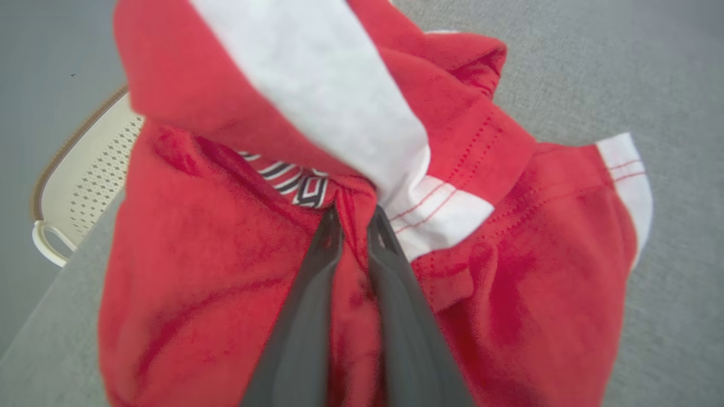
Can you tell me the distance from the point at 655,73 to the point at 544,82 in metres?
0.055

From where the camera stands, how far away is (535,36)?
13.5 cm

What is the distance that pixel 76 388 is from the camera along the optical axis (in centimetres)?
10.4

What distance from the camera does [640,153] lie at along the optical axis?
0.361ft

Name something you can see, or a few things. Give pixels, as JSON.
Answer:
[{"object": "garment", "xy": [197, 282]}]

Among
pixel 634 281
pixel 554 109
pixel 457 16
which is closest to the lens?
pixel 634 281

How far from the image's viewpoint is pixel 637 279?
9.5cm

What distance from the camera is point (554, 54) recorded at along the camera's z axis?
13.0cm

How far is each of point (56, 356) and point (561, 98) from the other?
9.74 inches

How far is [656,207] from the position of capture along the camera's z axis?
0.102 meters

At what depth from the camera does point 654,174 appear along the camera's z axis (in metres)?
0.107

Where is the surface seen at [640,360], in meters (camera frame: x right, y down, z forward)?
(0.093, 0.055, 0.088)

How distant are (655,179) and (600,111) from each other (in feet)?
0.115

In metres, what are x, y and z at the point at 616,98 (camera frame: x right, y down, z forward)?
(0.114, -0.044, 0.119)

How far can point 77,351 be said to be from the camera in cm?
10.9

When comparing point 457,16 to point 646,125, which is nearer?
point 646,125

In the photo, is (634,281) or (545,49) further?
(545,49)

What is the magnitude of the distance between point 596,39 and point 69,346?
0.920 ft
